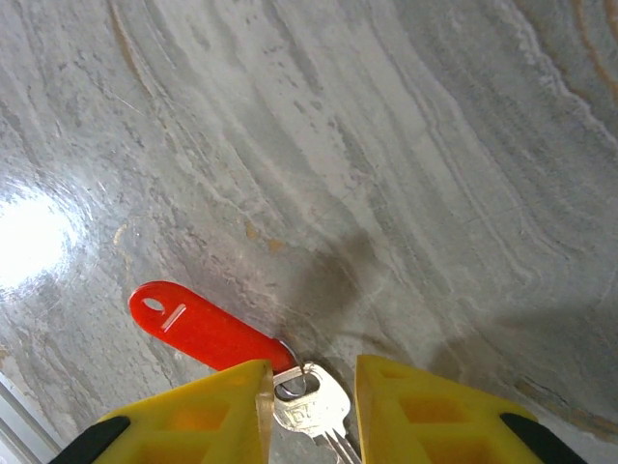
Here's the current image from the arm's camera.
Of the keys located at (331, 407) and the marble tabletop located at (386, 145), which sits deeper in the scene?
keys
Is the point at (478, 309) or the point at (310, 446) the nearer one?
point at (478, 309)
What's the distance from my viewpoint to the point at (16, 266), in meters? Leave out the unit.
0.148
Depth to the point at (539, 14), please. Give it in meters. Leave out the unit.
0.062
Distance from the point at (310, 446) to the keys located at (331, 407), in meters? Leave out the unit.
0.021
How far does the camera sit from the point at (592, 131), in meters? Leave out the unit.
0.065
